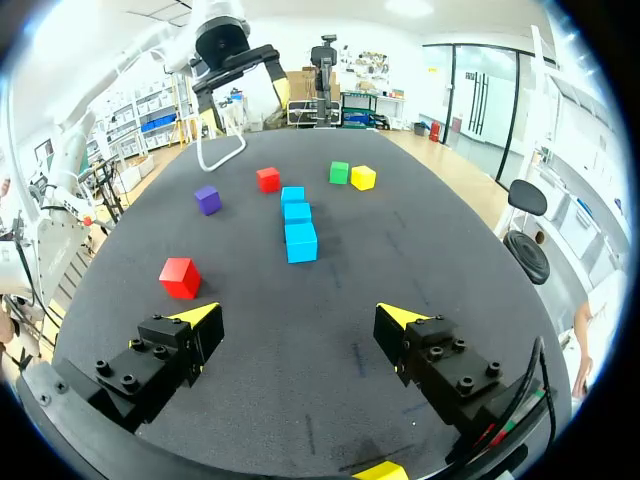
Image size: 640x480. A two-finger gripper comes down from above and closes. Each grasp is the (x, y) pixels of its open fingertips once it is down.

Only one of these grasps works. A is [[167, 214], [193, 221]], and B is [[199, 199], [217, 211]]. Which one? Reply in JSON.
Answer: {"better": "B", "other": "misses"}

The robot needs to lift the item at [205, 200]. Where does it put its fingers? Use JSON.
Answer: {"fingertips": [[195, 201], [223, 209]]}

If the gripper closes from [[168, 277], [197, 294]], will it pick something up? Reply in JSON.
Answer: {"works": true}

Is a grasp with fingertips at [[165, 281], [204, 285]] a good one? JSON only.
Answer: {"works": true}

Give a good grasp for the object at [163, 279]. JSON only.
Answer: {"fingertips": [[172, 312], [195, 259]]}

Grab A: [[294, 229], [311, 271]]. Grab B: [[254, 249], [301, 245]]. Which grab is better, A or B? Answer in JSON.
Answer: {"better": "A", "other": "finger_hits_object"}

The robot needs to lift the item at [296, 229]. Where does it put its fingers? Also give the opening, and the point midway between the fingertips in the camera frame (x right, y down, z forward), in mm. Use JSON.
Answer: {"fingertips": [[277, 251], [324, 245]], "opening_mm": 52, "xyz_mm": [-6, 17, 230]}

